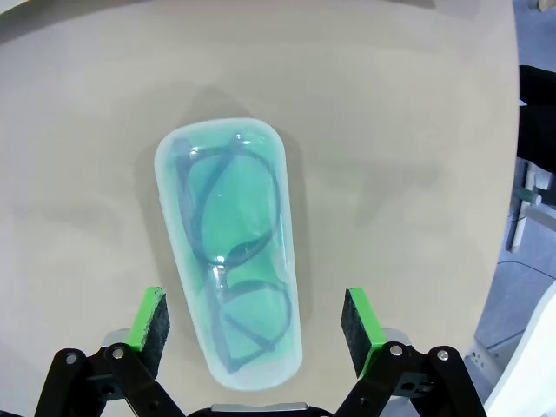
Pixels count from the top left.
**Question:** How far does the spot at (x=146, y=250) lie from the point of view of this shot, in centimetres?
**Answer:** 17.4 centimetres

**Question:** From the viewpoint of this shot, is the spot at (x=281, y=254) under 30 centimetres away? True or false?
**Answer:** true

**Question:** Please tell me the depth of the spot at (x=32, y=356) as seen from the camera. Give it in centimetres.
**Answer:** 19.0 centimetres

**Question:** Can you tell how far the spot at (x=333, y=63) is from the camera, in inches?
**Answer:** 6.0 inches

